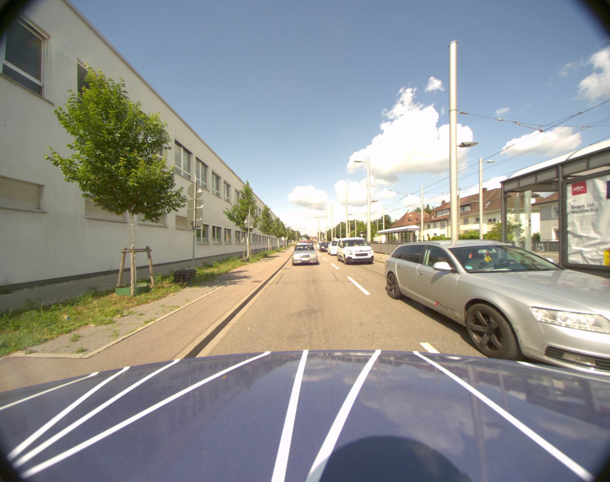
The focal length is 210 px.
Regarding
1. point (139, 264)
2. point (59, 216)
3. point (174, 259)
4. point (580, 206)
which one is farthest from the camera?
point (174, 259)

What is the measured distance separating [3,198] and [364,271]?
509 inches

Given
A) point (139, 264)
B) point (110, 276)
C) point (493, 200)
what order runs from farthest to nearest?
point (493, 200), point (139, 264), point (110, 276)

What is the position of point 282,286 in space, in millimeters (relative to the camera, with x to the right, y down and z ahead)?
(-919, 1661, 8264)

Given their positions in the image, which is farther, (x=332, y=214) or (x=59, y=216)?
(x=332, y=214)

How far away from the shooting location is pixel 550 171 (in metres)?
4.84

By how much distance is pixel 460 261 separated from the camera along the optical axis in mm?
4429

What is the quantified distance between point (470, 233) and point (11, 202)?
45.8 metres

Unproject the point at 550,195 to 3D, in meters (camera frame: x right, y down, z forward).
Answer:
(6.84, -1.33, 6.00)

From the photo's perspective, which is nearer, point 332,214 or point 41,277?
point 41,277

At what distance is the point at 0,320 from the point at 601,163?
11.6 metres

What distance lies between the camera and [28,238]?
6491 millimetres

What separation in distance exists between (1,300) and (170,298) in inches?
171

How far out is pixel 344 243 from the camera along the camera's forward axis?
15254mm

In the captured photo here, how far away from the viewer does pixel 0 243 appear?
589cm

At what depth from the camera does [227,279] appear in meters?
8.98

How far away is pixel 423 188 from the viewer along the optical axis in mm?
29377

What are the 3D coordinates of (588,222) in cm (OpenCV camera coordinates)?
(561, -41, 427)

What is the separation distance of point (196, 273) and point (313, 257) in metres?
7.23

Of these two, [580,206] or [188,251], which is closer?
[580,206]

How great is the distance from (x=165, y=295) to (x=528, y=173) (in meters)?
10.5

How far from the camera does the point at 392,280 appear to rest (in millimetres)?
5398

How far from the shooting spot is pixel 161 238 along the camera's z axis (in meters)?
12.5
